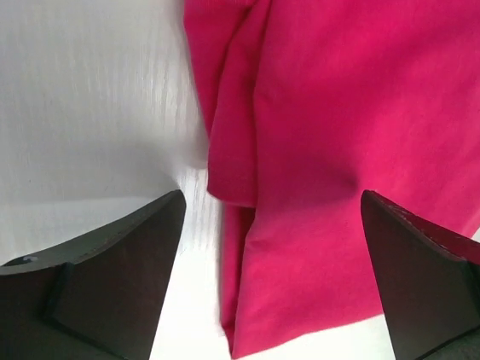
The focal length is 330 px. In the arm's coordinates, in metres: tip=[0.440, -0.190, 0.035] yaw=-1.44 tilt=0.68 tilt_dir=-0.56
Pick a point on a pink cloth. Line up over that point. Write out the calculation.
Pink cloth: at (384, 72)
Spot straight below the gripper: (261, 198)
Gap right in the picture ≈ 0.061 m
Gap up in the picture ≈ 0.054 m
Picture right, in the arm's axes = (cos(yaw), sin(yaw)) = (cos(-1.44), sin(-1.44)) = (0.130, -0.991)
Picture up, in the arm's axes = (-sin(yaw), cos(yaw)) = (0.991, 0.130)
Move = gap right * picture right + gap up * picture up = 0.061 * (0.130, -0.991) + 0.054 * (0.991, 0.130) = (0.061, -0.053) m
Goal = tip + move = (0.440, -0.190) + (0.061, -0.053) = (0.501, -0.243) m
Length of the move = sqrt(0.061^2 + (-0.053)^2) = 0.081 m
Lined up before the move (within 0.02 m)? 0.081 >= 0.02, so no
